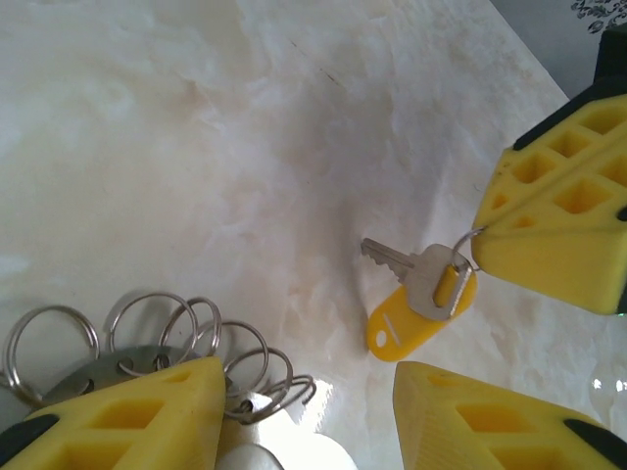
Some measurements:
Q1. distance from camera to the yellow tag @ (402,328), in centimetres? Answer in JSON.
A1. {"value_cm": 13.6}

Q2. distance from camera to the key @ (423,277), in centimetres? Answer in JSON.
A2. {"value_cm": 13.2}

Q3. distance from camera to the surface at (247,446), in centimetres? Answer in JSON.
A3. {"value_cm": 11.0}

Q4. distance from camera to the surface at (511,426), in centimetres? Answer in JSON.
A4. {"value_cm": 6.8}

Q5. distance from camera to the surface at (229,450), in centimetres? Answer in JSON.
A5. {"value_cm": 10.7}

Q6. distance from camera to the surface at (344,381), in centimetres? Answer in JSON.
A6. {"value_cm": 13.6}

